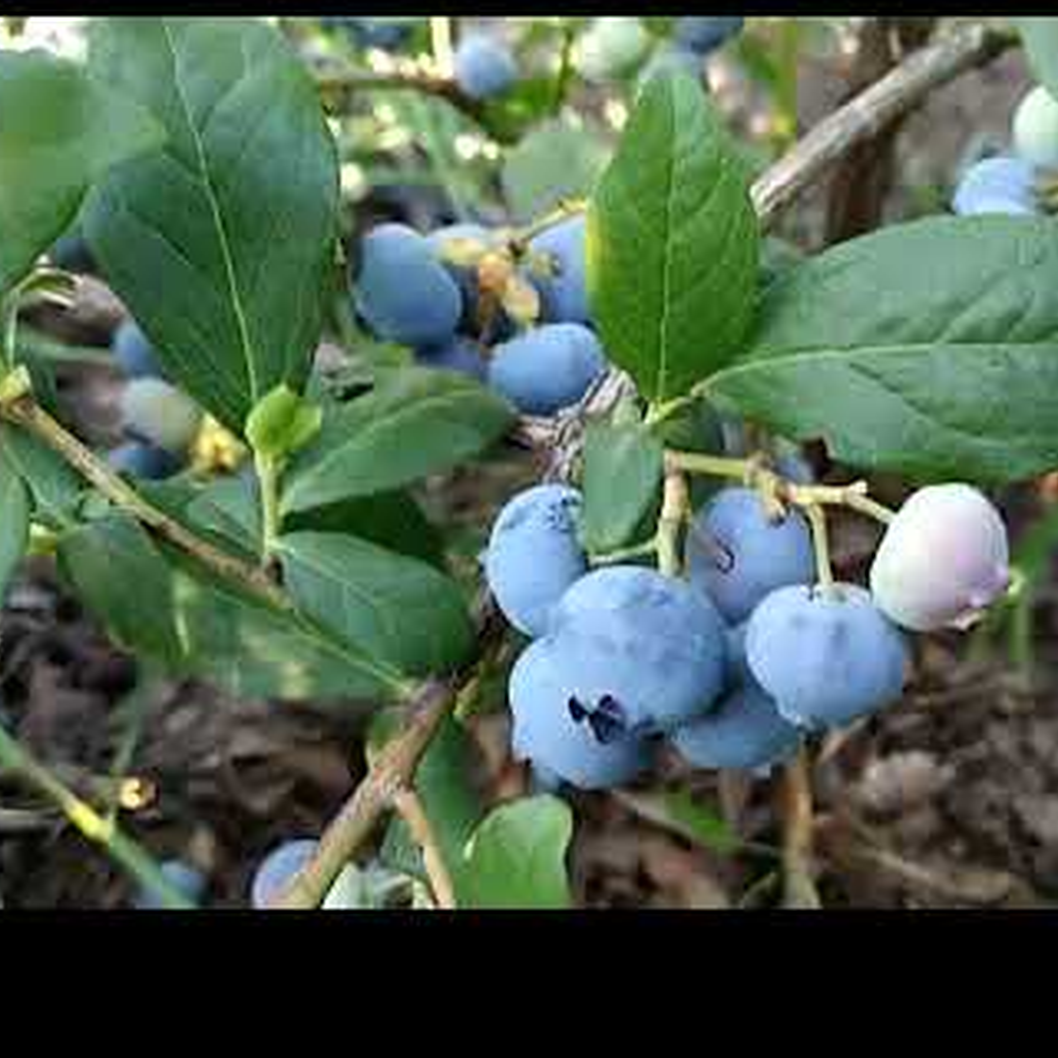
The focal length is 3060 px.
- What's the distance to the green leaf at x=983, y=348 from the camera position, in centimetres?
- 27.8 cm or so.
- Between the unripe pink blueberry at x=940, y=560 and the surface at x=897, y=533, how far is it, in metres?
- approx 0.005 m
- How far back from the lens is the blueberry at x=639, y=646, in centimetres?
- 25.8 cm.
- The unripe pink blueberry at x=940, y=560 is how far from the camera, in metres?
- It's roughly 0.260 m from the lens.
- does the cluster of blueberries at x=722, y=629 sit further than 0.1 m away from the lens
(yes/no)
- Yes.
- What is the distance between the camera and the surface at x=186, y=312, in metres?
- Close to 0.297 m.
